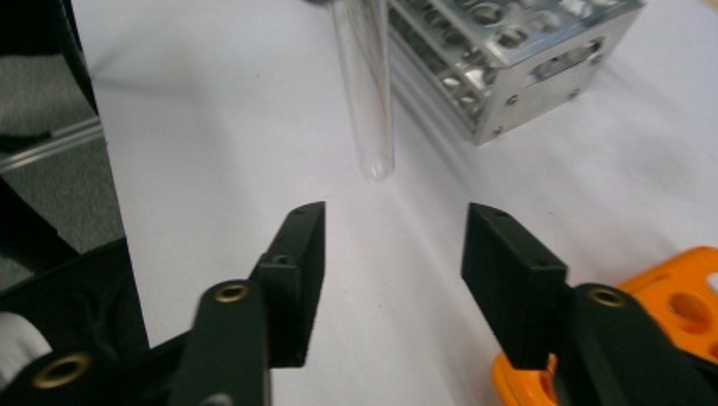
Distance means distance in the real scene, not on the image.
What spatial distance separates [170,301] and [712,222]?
34.2cm

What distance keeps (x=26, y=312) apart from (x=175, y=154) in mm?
292

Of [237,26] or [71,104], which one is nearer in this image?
[237,26]

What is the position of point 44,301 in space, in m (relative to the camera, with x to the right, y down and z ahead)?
(-0.343, 0.108, 0.399)

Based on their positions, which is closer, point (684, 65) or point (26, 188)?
point (684, 65)

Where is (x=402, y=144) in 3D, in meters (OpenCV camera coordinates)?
(0.032, -0.043, 0.269)

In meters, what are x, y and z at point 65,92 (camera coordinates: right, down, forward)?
(-1.004, -0.379, 1.249)

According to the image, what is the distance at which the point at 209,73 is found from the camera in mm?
313

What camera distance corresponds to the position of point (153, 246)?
244mm

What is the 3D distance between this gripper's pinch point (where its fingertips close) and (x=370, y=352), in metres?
0.123

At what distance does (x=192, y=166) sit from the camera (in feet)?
0.891

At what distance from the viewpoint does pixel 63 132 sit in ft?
3.777

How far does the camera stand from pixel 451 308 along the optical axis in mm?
215

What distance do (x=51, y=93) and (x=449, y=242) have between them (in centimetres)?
155.8

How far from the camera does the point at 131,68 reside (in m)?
0.321

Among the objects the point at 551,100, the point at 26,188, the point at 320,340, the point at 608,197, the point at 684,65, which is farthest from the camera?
the point at 26,188

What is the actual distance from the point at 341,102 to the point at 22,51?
4.359ft

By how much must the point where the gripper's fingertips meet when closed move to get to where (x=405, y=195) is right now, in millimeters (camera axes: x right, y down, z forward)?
(23, -12, 138)

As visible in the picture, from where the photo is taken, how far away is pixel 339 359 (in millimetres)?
206

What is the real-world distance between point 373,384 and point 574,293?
0.158m

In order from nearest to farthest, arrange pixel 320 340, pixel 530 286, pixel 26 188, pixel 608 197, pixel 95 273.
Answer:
pixel 530 286 → pixel 320 340 → pixel 608 197 → pixel 95 273 → pixel 26 188

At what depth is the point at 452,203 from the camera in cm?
24.6

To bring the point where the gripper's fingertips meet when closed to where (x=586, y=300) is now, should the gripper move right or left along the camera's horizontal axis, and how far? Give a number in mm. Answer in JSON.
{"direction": "right", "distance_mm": 32}

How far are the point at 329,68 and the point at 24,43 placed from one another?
1276 millimetres

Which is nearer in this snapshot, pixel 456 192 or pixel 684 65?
pixel 456 192

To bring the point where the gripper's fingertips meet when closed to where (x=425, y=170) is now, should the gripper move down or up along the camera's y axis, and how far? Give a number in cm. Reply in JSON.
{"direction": "up", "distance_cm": 3.0}

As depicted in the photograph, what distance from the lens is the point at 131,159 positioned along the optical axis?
0.277 metres
